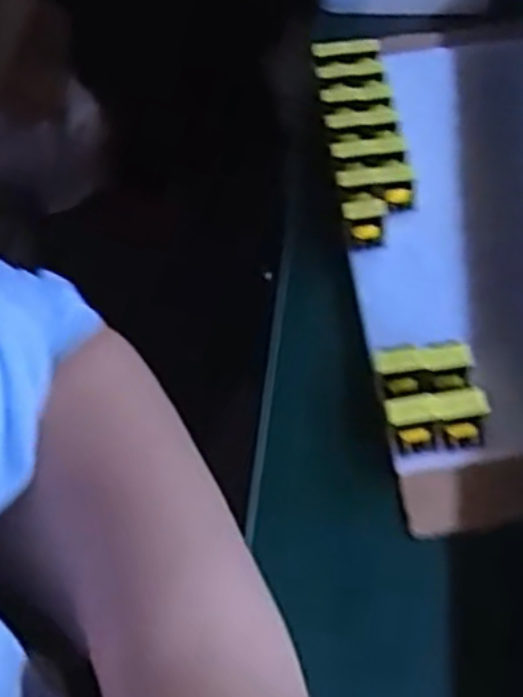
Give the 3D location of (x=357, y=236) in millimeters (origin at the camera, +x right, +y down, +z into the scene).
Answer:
(49, -57, 424)

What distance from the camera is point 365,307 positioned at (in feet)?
1.326

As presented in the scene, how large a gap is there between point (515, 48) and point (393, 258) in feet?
0.650

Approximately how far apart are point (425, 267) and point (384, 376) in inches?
3.24

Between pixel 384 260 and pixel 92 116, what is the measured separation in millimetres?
1261

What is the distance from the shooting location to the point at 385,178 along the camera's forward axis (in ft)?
1.418

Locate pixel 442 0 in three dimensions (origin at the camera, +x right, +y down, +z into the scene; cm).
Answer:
(12.5, -24.1, 56.1)

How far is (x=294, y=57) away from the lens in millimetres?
1460

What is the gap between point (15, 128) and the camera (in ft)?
4.846

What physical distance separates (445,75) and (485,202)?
118 millimetres

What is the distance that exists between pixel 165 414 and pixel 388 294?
0.481ft

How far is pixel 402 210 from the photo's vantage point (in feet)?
1.424

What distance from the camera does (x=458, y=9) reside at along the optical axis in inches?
22.05

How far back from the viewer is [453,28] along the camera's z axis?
560 mm

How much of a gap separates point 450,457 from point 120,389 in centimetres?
13.8

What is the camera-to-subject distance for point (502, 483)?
0.347 metres

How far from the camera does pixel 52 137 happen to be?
1.475 meters

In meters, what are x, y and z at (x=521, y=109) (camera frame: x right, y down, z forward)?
(0.159, -0.146, 0.496)
